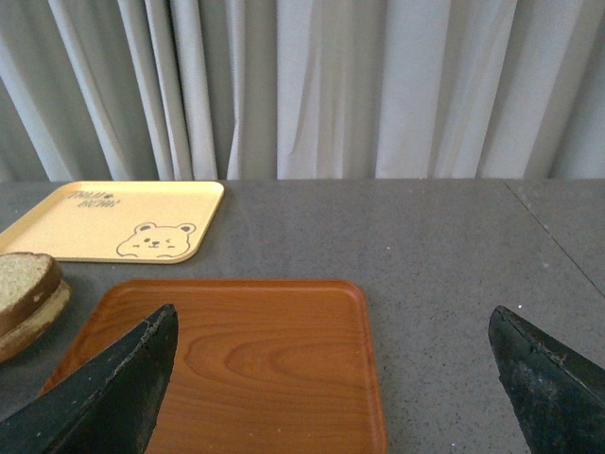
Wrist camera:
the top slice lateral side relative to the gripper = left
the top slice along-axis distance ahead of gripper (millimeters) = 221
